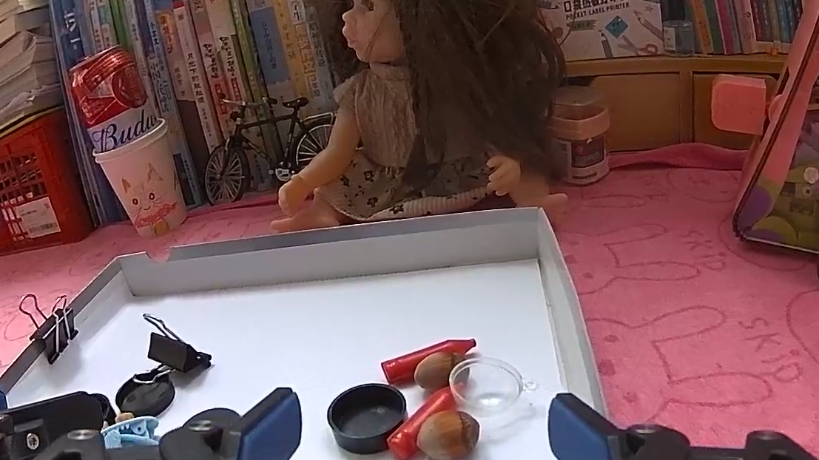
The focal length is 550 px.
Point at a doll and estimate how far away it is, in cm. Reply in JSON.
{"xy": [446, 57], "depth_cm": 33.8}
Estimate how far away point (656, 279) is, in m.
0.298
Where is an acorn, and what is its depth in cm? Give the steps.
Position in the image: (446, 437)
Edge pixels: (418, 436), (478, 436)
Apparent size = 478 - 418 = 60 px
True size: about 2.3 cm
Distance from the camera = focal length * true size / apparent size = 550 * 2.3 / 60 = 21.1 cm
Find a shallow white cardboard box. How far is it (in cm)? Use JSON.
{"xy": [307, 310], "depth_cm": 31.9}
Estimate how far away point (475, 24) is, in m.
0.327
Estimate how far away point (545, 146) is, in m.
0.392
